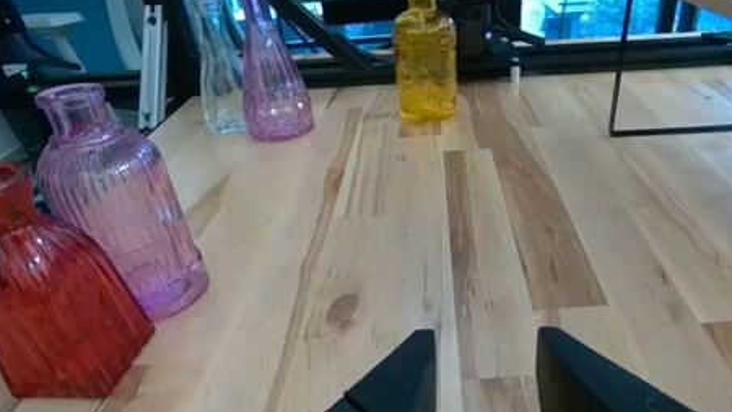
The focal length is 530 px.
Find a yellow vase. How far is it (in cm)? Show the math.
Position in the image: (425, 31)
Edges: (396, 53), (454, 51)
Apparent size = sqrt((454 - 396)^2 + (53 - 51)^2) = 58 px
Actual size ≈ 5.8 cm
Depth = focal length * actual size / apparent size = 530 * 5.8 / 58 = 53.0 cm
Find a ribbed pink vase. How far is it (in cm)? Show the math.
Position in the image: (104, 179)
Edges: (49, 120), (204, 289)
Apparent size = sqrt((204 - 49)^2 + (289 - 120)^2) = 229 px
Actual size ≈ 12.0 cm
Depth = focal length * actual size / apparent size = 530 * 12.0 / 229 = 27.8 cm
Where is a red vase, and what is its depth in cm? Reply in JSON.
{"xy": [64, 326], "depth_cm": 24.8}
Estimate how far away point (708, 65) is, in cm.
67.5
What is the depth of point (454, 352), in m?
0.278
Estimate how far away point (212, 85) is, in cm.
55.2
